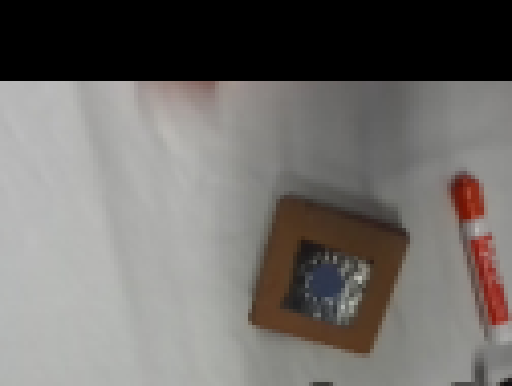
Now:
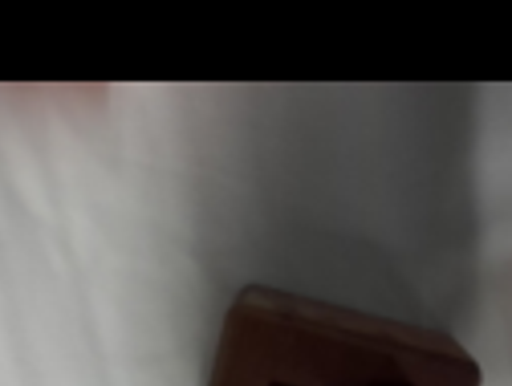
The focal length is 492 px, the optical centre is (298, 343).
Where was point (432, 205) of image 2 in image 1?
[388, 149]
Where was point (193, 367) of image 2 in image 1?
[254, 242]
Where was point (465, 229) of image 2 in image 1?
[406, 163]
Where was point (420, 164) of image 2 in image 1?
[382, 126]
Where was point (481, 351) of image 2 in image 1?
[414, 229]
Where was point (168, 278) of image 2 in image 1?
[242, 189]
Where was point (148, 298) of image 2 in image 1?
[231, 201]
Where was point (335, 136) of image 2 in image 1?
[336, 110]
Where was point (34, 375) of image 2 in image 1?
[164, 247]
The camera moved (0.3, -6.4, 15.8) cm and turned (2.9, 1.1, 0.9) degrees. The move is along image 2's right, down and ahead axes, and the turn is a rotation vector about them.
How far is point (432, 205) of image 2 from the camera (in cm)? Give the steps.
Match in image 1: (388, 149)
Lens distortion: small
With the camera's turn undone = (388, 149) rotated by (-2.9, -1.1, -0.9) degrees = (374, 177)
Disparity in x = 374 - 432 = -58 px
Pixels from centre = 374 - 298 = 76 px
Depth = (focal length * move right - pixels from centre * move ahead) / disparity = (492 * 0.3 - 76 * 15.8) / (-58) = (147.6 - 1200.8) / (-58) = -1053.2 / (-58) = 18.2 cm
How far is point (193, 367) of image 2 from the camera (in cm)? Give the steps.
Match in image 1: (254, 242)
Lens distortion: small
With the camera's turn undone = (254, 242) rotated by (-2.9, -1.1, -0.9) degrees = (244, 268)
Disparity in y = 268 - 367 = -99 px
Pixels from centre = 268 - 343 = -75 px
Depth = (focal length * move down - pixels from centre * move ahead) / disparity = (492 * (-6.4) - (-75) * 15.8) / (-99) = (-3148.8 - (-1185)) / (-99) = -1963.8 / (-99) = 19.8 cm
